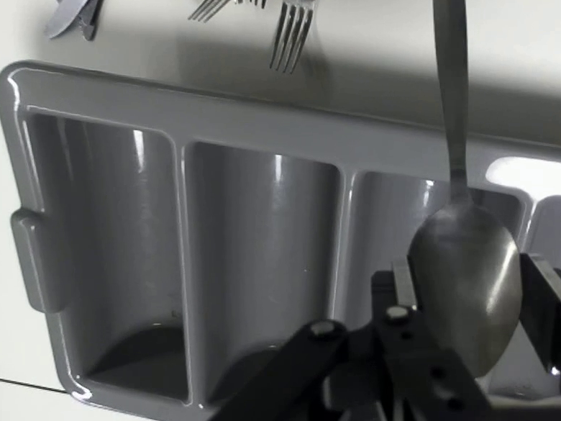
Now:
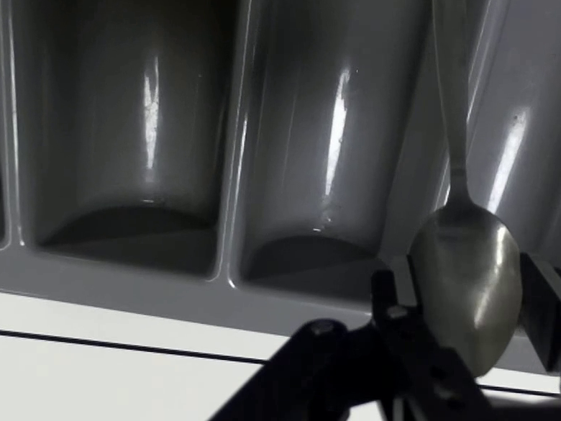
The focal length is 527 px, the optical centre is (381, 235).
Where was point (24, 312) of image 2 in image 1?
hidden
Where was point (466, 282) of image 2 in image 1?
moved
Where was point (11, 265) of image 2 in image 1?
[192, 411]
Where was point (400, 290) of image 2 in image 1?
on the gripper
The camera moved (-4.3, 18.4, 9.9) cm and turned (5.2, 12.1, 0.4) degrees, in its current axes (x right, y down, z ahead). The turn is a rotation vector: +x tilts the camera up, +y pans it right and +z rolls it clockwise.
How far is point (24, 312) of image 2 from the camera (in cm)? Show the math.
Same point in image 1: hidden, so can't triangulate
Estimated depth ~ 42.7 cm
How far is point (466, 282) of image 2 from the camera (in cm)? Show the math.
Same point in image 1: it moved, so can't triangulate
Estimated depth ~ 16.0 cm
